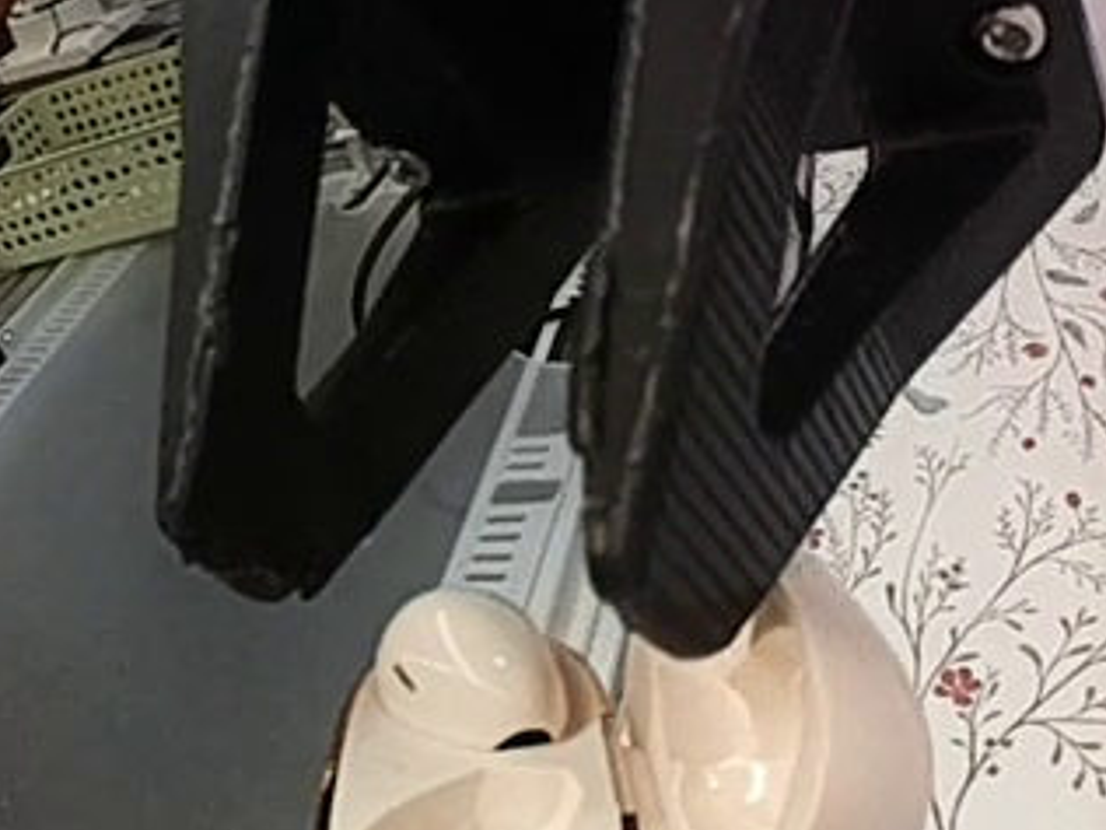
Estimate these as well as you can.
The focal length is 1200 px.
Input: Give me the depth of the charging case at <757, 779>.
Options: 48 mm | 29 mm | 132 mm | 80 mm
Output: 80 mm
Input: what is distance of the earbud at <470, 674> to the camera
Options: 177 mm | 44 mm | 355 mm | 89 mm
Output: 89 mm
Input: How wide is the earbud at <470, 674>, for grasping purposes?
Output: 14 mm
